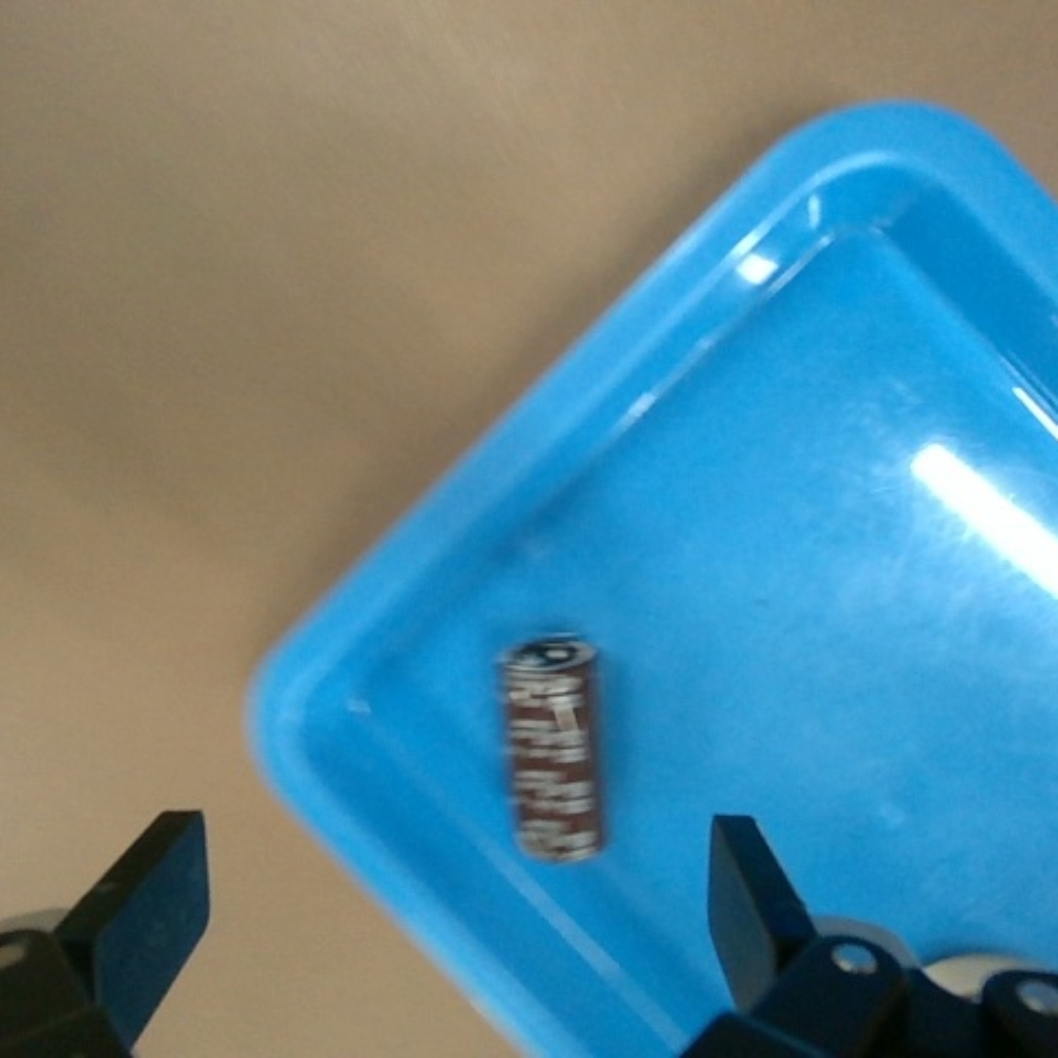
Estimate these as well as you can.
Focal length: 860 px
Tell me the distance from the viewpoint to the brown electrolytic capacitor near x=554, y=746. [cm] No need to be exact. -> 24 centimetres
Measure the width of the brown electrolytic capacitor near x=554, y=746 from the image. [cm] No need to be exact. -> 3 centimetres
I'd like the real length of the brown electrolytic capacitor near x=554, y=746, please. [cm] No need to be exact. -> 7 centimetres
